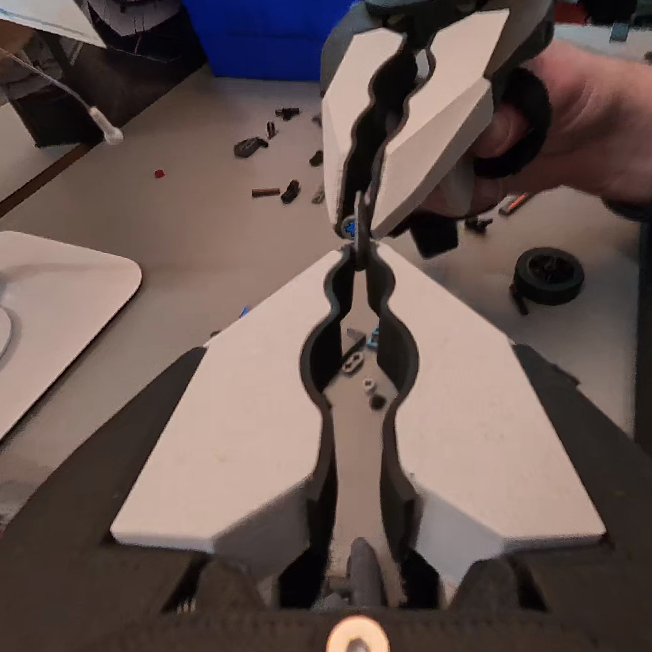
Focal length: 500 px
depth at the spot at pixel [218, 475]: 0.073 m.
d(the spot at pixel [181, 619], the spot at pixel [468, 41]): 0.188 m.
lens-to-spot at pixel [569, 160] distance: 0.252 m.
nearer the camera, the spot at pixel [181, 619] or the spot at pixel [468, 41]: The spot at pixel [181, 619].
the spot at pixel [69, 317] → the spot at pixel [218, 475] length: 0.324 m.
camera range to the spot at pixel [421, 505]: 0.068 m.
